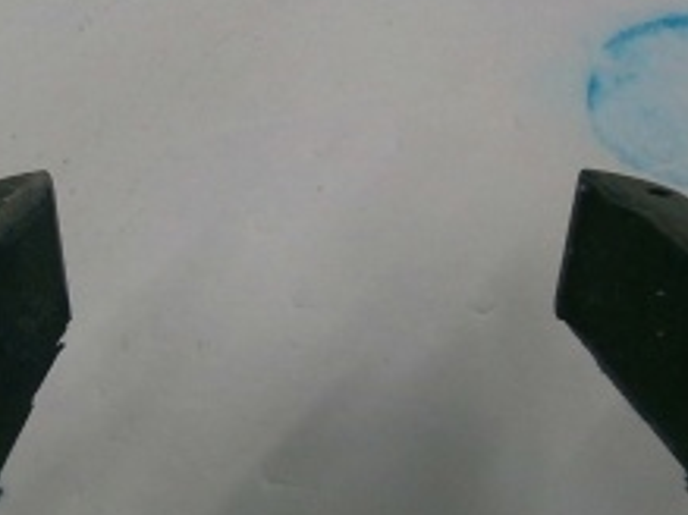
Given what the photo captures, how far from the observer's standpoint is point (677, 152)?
5.80 inches

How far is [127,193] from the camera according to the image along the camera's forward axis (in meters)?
0.17

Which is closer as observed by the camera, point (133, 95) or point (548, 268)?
point (548, 268)

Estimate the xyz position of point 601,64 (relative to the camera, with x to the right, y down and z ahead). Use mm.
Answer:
(59, -44, 163)

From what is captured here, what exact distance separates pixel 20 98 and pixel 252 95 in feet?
0.24

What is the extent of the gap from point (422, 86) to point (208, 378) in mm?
87

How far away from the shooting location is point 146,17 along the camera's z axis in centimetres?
20.2

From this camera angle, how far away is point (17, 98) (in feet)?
0.63

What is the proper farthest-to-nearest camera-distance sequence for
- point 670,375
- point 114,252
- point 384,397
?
point 114,252, point 384,397, point 670,375

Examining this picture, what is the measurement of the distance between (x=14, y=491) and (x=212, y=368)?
4.6 centimetres

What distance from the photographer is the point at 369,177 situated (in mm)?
156

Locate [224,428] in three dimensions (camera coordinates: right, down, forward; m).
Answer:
(-0.023, 0.033, 0.131)

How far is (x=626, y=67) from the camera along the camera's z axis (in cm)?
16.1

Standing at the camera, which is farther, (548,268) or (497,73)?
(497,73)

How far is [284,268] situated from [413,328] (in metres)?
0.03

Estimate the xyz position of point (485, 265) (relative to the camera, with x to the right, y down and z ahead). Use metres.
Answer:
(0.028, 0.002, 0.141)

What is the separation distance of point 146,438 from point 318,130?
0.269 feet

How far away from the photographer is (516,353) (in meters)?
0.13

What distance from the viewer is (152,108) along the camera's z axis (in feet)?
0.59

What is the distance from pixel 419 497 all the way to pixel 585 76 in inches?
4.02

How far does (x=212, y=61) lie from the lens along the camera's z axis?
0.19 metres

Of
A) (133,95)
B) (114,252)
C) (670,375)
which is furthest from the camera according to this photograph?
(133,95)

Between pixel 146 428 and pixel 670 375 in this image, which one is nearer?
pixel 670 375
